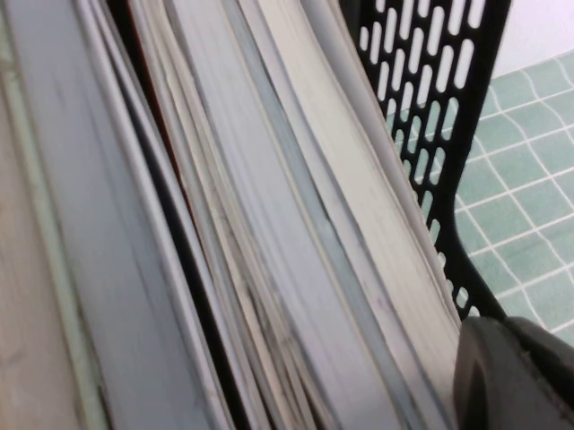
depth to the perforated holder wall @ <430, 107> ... 34.4 cm
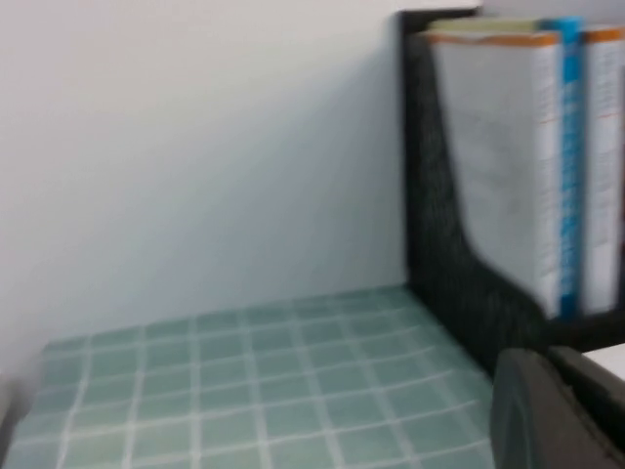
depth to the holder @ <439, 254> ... 54.4 cm
